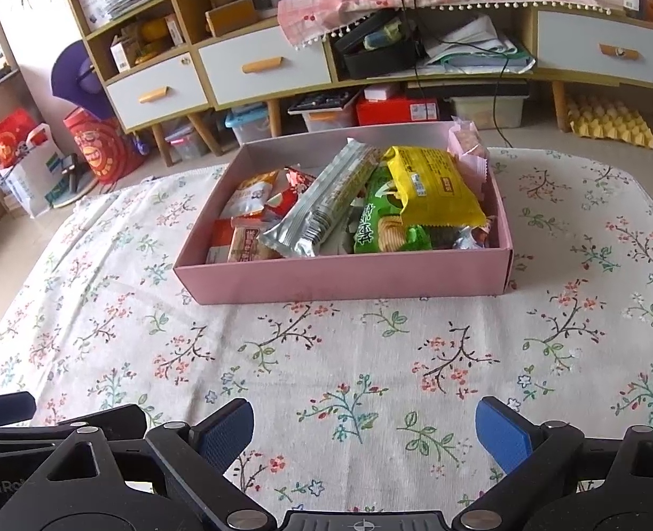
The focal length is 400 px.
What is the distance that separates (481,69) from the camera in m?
0.859

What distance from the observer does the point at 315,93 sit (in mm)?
1102

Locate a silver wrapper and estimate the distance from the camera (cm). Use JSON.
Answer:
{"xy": [321, 206], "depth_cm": 29.6}

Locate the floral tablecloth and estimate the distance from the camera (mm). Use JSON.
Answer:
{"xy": [365, 366], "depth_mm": 253}

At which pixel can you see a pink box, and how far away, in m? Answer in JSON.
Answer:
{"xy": [343, 280], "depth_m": 0.280}

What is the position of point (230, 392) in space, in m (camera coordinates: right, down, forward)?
(-0.068, 0.086, 0.261)

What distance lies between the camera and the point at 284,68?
3.300 feet

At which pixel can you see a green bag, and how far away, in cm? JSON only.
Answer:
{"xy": [385, 226], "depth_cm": 28.5}

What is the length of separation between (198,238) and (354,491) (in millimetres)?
236

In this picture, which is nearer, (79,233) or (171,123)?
(79,233)

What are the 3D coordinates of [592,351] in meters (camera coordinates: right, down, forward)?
(0.174, 0.053, 0.215)

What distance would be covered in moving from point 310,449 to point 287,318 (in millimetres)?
105

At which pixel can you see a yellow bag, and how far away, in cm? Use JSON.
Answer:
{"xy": [431, 184], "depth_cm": 27.7}

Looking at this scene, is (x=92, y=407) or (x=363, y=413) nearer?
(x=363, y=413)

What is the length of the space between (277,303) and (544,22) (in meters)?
0.952

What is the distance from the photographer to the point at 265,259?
300mm

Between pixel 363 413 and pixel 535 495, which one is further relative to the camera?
pixel 363 413

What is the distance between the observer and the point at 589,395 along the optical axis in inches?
7.70

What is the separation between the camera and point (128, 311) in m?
0.347

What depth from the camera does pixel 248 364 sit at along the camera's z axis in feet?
0.901

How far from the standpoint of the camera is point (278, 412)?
9.57 inches

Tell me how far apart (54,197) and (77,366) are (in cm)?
163.4
